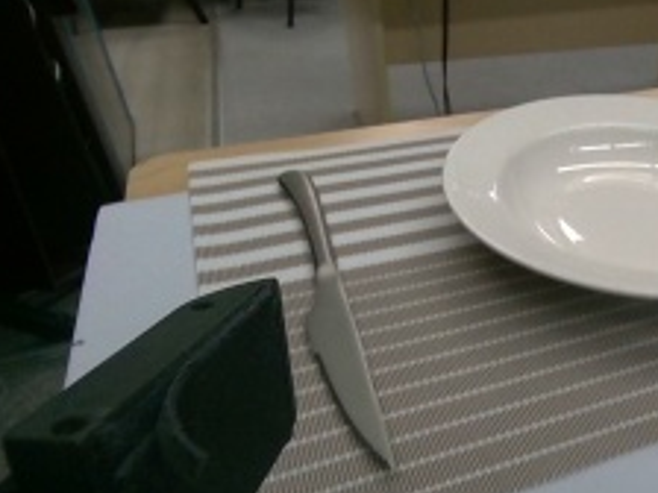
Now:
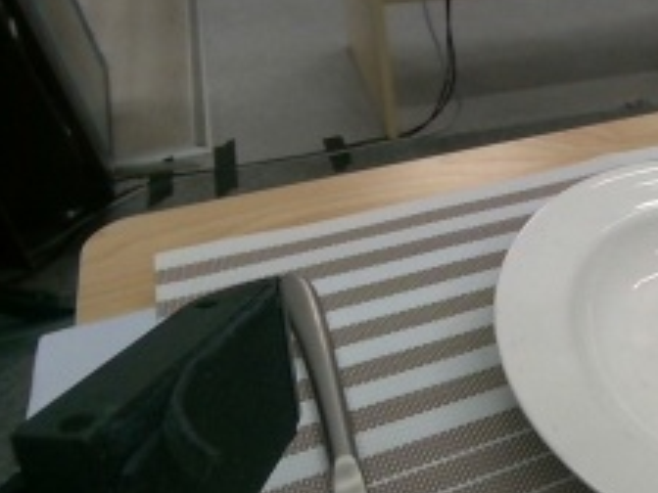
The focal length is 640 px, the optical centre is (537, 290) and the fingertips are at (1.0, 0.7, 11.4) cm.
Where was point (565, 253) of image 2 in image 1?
[500, 145]
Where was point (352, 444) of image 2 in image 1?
[333, 260]
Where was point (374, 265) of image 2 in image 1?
[360, 170]
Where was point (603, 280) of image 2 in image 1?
[528, 167]
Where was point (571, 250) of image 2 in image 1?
[504, 144]
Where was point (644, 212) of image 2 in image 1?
[560, 125]
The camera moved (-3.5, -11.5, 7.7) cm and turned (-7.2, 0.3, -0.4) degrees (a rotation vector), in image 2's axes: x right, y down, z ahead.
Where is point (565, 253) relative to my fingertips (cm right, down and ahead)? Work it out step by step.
Same point in image 1: (500, 145)
Lens distortion: small
Corrected for the turn = (500, 145) rotated by (7.2, -0.3, 0.4) degrees = (497, 57)
Disparity in y = 57 - 253 = -196 px
Pixels from centre = 57 - 290 = -233 px
Depth = (focal length * move down - pixels from centre * move ahead) / disparity = (640 * (-11.5) - (-233) * 7.7) / (-196) = (-7360 - (-1794.1)) / (-196) = -5565.9 / (-196) = 28.4 cm
Right of the camera = (x - centre x) * depth / focal length = (565 - 537) * 28.4 / 640 = 1.2 cm
Down from the camera = (y - centre y) * depth / focal length = (253 - 290) * 28.4 / 640 = -1.6 cm
From the fingertips = (right, down, depth) - fingertips = (1.2, -1.6, 28.4) - (1.0, 0.7, 11.4) = (0.2, -2.3, 17.0) cm
Is that point where the fingertips would close? no
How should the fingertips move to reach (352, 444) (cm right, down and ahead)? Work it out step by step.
Same point in image 1: (333, 260)
Lens distortion: small
Corrected for the turn = (333, 260) rotated by (7.2, -0.3, 0.4) degrees = (327, 177)
Disparity in y = 177 - 444 = -267 px
Pixels from centre = 177 - 290 = -113 px
Depth = (focal length * move down - pixels from centre * move ahead) / disparity = (640 * (-11.5) - (-113) * 7.7) / (-267) = (-7360 - (-870.1)) / (-267) = -6489.9 / (-267) = 24.3 cm
Right of the camera = (x - centre x) * depth / focal length = (352 - 537) * 24.3 / 640 = -7.0 cm
Down from the camera = (y - centre y) * depth / focal length = (444 - 290) * 24.3 / 640 = 5.8 cm
From the fingertips = (right, down, depth) - fingertips = (-7.0, 5.8, 24.3) - (1.0, 0.7, 11.4) = (-8.0, 5.1, 12.9) cm
Is that point where the fingertips would close? no
